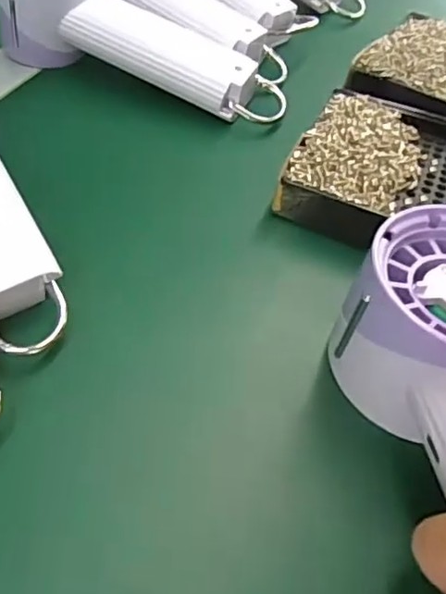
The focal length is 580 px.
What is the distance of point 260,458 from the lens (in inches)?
16.73

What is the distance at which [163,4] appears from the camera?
1.117 feet

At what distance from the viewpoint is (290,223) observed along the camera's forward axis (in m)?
0.29

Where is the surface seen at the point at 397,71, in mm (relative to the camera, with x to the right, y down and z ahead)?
(96, -129, 332)

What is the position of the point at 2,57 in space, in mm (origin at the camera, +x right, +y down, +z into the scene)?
(-144, -156, 344)

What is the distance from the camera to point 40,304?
24.0 centimetres

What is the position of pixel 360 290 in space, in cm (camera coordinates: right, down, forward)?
(4.5, -0.4, 20.8)

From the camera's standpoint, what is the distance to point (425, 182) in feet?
0.96

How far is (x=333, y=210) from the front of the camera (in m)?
0.27

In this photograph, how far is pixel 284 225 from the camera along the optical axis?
0.940 ft

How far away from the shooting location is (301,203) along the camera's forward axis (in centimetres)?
27.6

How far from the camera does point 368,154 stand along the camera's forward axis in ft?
0.94
